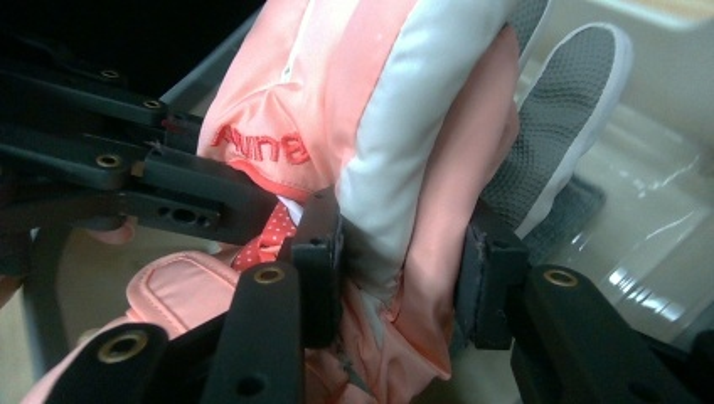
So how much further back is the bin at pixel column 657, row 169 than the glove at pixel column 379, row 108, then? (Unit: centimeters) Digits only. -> 9.4
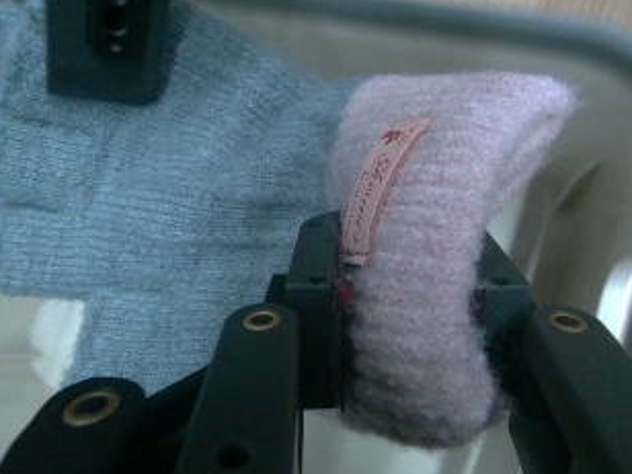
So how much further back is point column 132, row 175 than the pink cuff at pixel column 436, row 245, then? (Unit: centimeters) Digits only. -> 3.7
